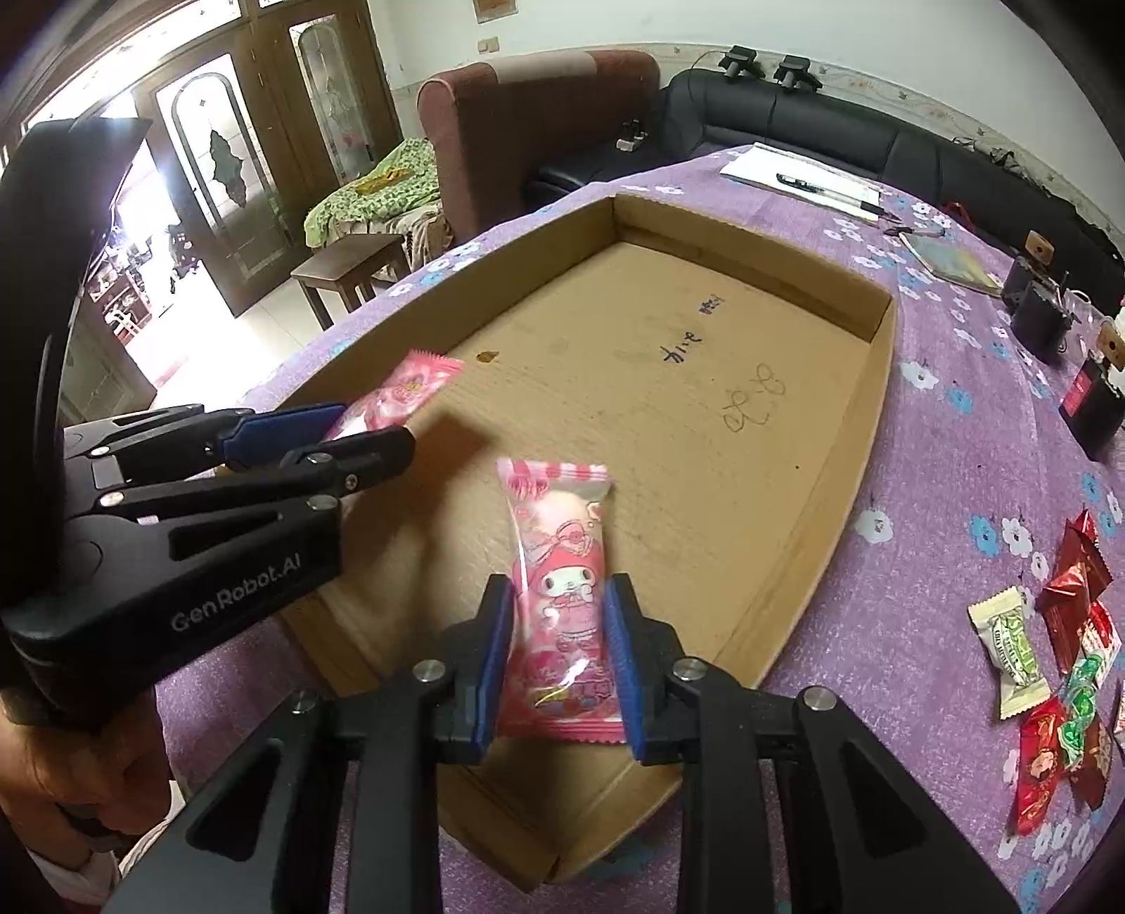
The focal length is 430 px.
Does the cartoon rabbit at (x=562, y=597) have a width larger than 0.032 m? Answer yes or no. no
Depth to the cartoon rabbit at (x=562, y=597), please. 11.9 cm
